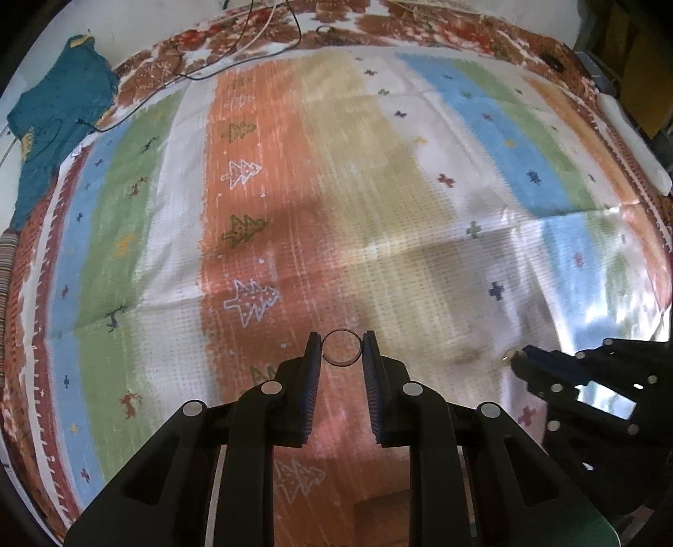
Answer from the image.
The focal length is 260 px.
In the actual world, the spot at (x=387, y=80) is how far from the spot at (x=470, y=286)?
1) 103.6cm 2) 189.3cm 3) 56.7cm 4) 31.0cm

4) 31.0cm

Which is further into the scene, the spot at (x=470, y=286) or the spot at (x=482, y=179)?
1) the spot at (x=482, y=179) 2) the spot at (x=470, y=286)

1) the spot at (x=482, y=179)

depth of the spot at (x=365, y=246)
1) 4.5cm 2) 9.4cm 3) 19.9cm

3) 19.9cm

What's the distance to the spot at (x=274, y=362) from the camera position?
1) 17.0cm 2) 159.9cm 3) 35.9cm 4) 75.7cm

1) 17.0cm

